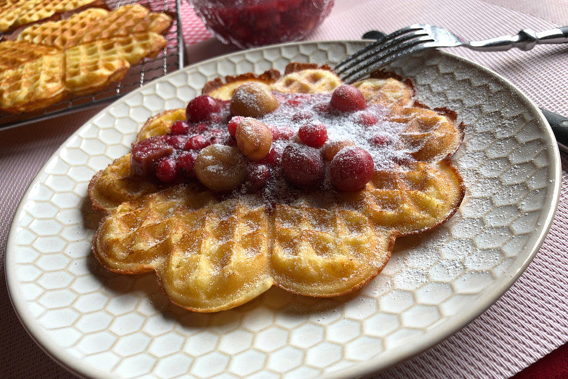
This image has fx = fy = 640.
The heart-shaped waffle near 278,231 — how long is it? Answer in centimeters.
around 15.2cm
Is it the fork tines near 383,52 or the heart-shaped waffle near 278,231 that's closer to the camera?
the heart-shaped waffle
